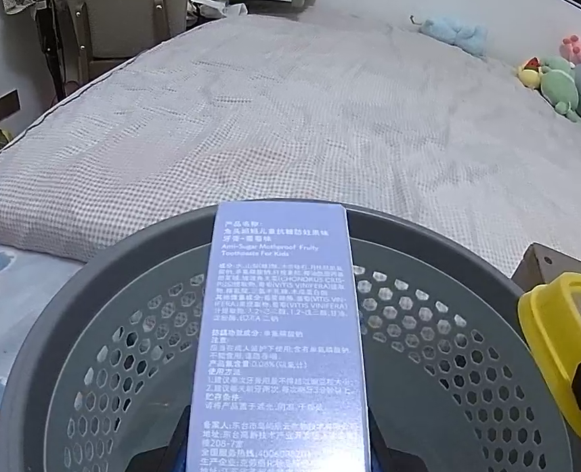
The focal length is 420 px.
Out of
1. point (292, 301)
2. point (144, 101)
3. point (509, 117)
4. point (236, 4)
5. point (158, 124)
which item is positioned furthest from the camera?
point (236, 4)

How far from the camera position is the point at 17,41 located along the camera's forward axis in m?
1.20

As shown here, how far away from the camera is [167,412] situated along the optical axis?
0.826 feet

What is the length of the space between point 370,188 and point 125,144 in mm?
313

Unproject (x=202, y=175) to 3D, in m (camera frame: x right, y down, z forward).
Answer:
(-0.099, -0.072, 0.466)

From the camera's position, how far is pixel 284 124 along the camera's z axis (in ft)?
1.92

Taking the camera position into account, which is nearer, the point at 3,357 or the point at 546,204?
the point at 3,357

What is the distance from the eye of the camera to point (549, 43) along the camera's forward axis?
1.33 meters

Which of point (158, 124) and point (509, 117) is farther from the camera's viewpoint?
point (509, 117)

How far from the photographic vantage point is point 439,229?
1.461ft

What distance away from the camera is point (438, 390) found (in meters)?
0.25

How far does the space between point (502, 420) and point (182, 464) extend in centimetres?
19.7

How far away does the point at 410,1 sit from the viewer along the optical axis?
141.2cm

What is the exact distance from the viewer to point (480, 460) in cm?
20.7

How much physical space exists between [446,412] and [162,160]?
405mm

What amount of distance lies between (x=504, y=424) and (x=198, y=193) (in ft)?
1.17

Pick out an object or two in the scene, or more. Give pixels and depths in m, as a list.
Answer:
- lid (565, 337): 0.110 m
- pale blue toothpaste box (282, 370): 0.099 m
- grey perforated bin (24, 378): 0.125 m
- big bed (309, 133): 0.572 m

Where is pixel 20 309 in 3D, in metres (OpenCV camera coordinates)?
(-0.292, 0.065, 0.379)
